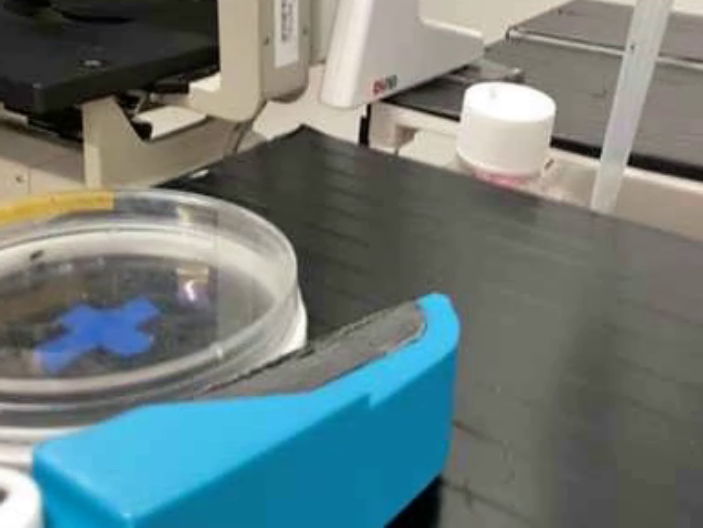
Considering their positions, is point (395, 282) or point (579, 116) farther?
point (579, 116)

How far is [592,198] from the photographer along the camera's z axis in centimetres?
34.0

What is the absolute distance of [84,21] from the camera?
0.469 meters

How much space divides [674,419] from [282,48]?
10.00 inches

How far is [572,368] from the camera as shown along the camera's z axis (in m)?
0.219

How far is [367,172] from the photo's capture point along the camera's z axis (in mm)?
339

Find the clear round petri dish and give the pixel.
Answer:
(79, 298)

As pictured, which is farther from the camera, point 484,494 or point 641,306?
point 641,306

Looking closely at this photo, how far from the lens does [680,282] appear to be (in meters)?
0.264

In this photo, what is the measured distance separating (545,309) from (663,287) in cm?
4.5

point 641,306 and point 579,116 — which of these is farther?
point 579,116

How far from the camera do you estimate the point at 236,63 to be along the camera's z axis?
374 mm

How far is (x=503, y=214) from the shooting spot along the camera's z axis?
1.010ft

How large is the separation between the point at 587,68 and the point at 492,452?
0.409 metres

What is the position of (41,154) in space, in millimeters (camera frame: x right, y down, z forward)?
(-161, -58, 450)

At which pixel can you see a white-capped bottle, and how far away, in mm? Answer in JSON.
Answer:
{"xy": [506, 130], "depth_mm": 330}

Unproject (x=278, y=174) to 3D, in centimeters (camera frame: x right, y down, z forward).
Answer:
(-2.9, -3.6, 33.4)

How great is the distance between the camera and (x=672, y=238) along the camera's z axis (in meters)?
0.293

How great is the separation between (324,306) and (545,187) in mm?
155
